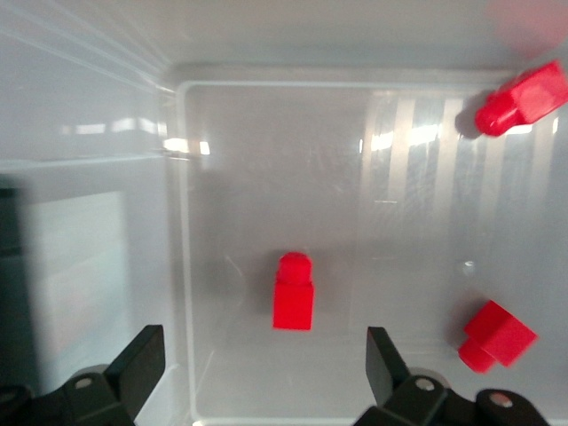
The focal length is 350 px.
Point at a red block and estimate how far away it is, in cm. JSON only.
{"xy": [295, 287], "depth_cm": 26.4}
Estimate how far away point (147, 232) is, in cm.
27.8
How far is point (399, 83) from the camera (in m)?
0.275
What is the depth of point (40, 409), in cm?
10.1
